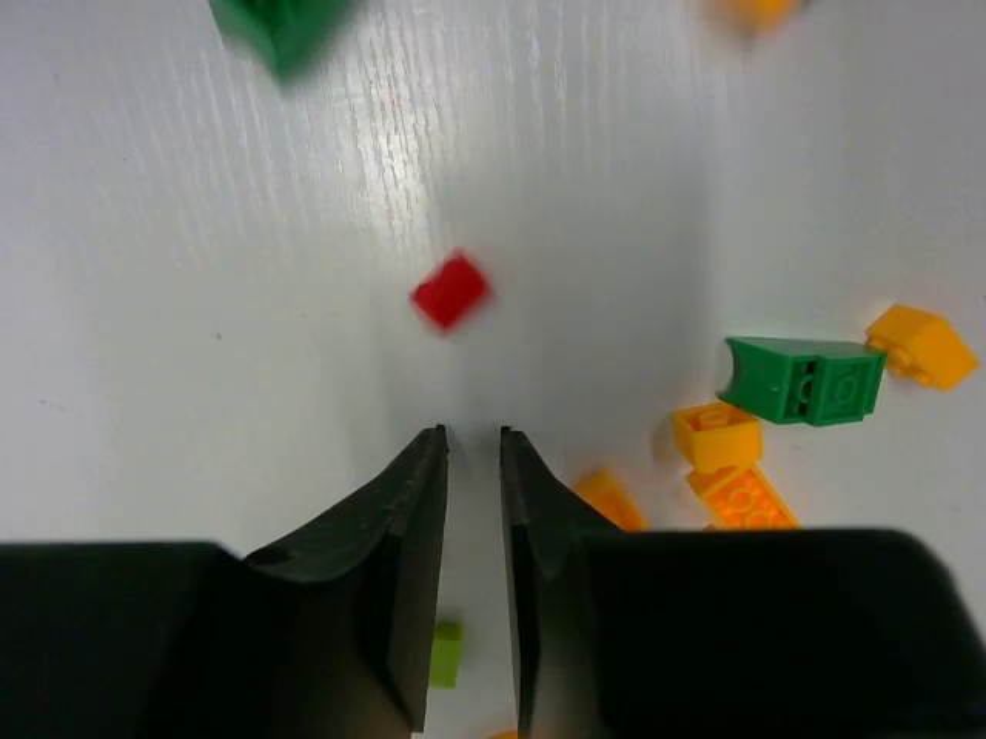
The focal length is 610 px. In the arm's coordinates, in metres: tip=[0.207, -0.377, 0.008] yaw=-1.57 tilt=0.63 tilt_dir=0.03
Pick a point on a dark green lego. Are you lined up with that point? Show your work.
Dark green lego: pixel (285, 31)
Where the gripper would land, going straight down: (472, 442)
Offset right in the picture ≈ -0.037 m
Offset up in the picture ≈ 0.093 m
Picture right, in the arm's axes = (cos(yaw), sin(yaw)) = (cos(-1.57), sin(-1.57)) = (0.001, -1.000)
Picture up, in the arm's axes = (-sin(yaw), cos(yaw)) = (1.000, 0.001)
Move = offset right × picture right + offset up × picture up = -0.037 × (0.001, -1.000) + 0.093 × (1.000, 0.001) = (0.093, 0.037) m
Target = tip + move = (0.207, -0.377) + (0.093, 0.037) = (0.300, -0.340) m
Distance to move = √(0.093² + 0.037²) = 0.100 m
Lined up (within 0.02 m)? 0.100 ≥ 0.02, so no
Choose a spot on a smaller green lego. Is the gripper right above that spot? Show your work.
Smaller green lego: pixel (447, 645)
Where the gripper would land, going straight down: (472, 442)
Offset right in the picture ≈ -0.008 m
Offset up in the picture ≈ -0.057 m
Picture right, in the arm's axes = (cos(yaw), sin(yaw)) = (cos(-1.57), sin(-1.57)) = (0.001, -1.000)
Picture up, in the arm's axes = (-sin(yaw), cos(yaw)) = (1.000, 0.001)
Move = offset right × picture right + offset up × picture up = -0.008 × (0.001, -1.000) + (-0.057) × (1.000, 0.001) = (-0.057, 0.008) m
Target = tip + move = (0.207, -0.377) + (-0.057, 0.008) = (0.150, -0.369) m
Distance to move = √((-0.057)² + 0.008²) = 0.058 m
Lined up (within 0.02 m)? 0.058 ≥ 0.02, so no
